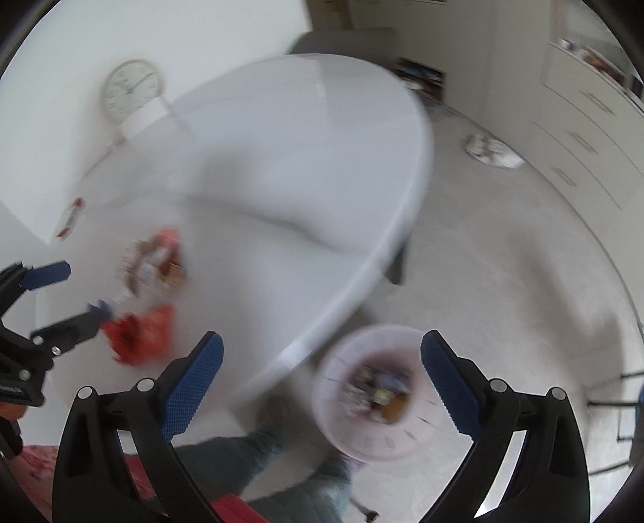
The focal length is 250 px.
Can you tell how far point [389, 401] is from the camera? In cm, please.
48.6 cm.
Figure out the depth difference between point [323, 354] and the closer point [302, 66]
In cm, please.
33.0 cm.
does point [532, 291] sit further than 60 cm away from the lens
Yes.
Guess how far point [453, 259] is from the lens. In cm, please.
96.3 cm.
Say the depth of point [143, 235]. In cm, please.
31.1 cm.
the depth at point [217, 185]? In cm, please.
32.3 cm.
Estimate the real-world distance between point [453, 259] and point [217, 185]. In cm, please.
96.5 cm.
